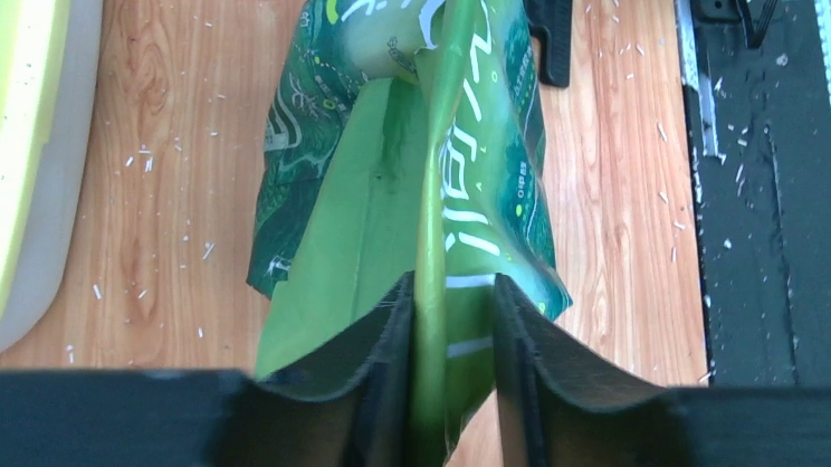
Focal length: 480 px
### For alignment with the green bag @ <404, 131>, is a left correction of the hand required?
yes

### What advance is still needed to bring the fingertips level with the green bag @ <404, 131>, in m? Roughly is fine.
0.05

